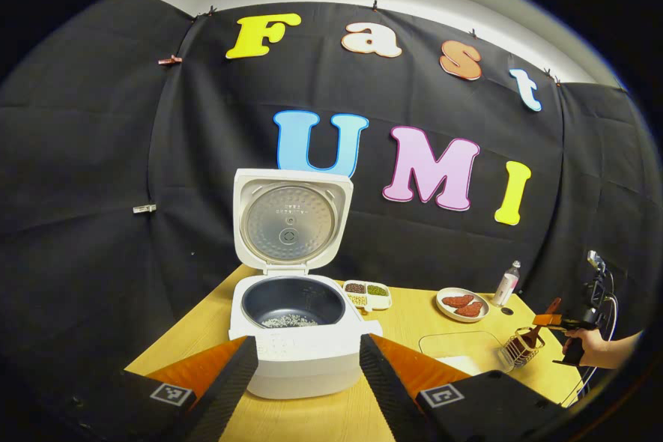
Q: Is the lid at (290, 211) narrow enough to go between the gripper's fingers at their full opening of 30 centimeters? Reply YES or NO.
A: YES
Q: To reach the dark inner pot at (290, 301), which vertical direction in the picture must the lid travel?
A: down
